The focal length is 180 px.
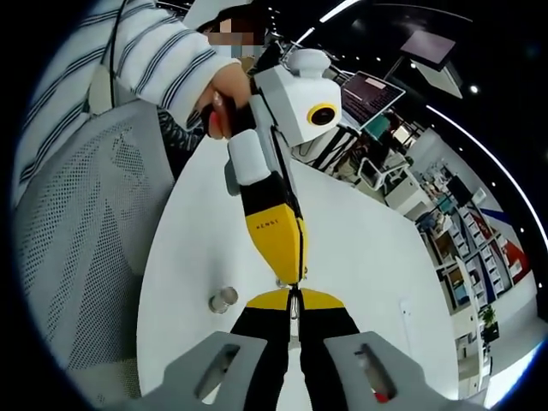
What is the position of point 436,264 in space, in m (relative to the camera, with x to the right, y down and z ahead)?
(3.450, 1.251, 2.946)

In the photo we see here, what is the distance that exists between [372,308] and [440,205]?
3.822 metres

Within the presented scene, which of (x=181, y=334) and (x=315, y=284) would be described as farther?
(x=315, y=284)

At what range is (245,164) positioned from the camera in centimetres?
10.2

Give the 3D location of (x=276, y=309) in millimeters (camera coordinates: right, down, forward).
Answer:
(-4, 52, 84)

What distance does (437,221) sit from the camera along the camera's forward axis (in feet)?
9.683

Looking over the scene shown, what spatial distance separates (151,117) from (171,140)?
0.489 meters

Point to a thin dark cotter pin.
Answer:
(294, 310)

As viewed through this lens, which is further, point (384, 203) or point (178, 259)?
point (384, 203)

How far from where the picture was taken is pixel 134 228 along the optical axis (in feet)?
0.622

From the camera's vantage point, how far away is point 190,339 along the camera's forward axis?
0.495 ft

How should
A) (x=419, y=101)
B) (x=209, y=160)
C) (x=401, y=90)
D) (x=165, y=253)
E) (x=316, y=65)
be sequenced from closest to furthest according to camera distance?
(x=316, y=65), (x=165, y=253), (x=209, y=160), (x=401, y=90), (x=419, y=101)

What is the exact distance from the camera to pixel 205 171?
0.332 m

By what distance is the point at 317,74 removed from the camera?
0.409ft

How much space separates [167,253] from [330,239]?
1.072 feet

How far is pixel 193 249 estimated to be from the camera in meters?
0.230

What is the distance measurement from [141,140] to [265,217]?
0.231 metres

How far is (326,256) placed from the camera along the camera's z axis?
0.358 metres
